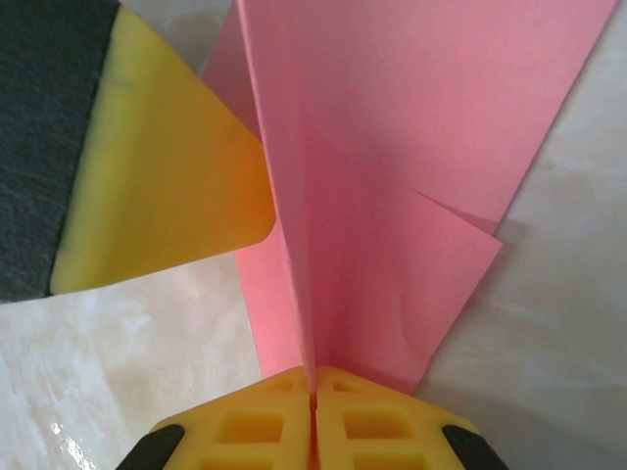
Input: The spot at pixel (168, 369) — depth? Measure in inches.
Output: 4.8 inches
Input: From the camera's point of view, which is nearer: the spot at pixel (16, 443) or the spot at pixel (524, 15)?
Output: The spot at pixel (524, 15)
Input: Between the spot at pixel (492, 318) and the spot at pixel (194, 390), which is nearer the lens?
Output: The spot at pixel (492, 318)
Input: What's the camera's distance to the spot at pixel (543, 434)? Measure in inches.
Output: 2.8 inches
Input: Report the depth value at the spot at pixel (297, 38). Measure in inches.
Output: 3.8 inches
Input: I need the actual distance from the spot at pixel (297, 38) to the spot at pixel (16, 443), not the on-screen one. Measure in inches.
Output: 8.0 inches
